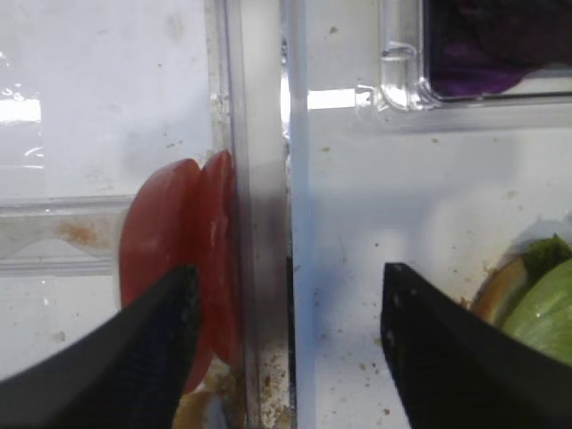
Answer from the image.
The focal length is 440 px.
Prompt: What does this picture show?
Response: It shows a close view down into clear bins holding red slices that look like tomato, with other food-like items at the right and two dark gripper fingertips near the bottom.

Prompt: Order the tomato slices near x=183, y=255 and the point at x=550, y=327 by distance to the camera: which is closest?
Response: The tomato slices near x=183, y=255.

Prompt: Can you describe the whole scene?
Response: Pale and clear plastic bins with straight walls fill the view, and some crumbs or specks are scattered on their surfaces. Red slices lean against a wall on the left, a leafy green item and something brown sit at the lower right, and something dark purple is in a clear container at the upper right. Two blurry dark fingertips reach in from the bottom.

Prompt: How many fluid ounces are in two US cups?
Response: 16 fluid ounces

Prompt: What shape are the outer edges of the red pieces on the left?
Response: Their outer edges are rounded.

